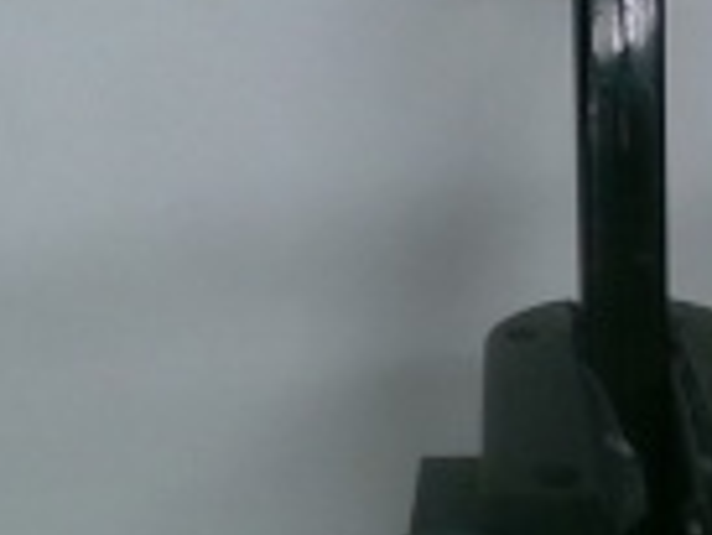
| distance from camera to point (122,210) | 17.8 centimeters. |
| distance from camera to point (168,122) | 17.7 centimeters. |
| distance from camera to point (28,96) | 17.8 centimeters. |
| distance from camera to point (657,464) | 9.3 centimeters. |
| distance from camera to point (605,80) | 9.0 centimeters. |
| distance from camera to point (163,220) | 17.8 centimeters. |
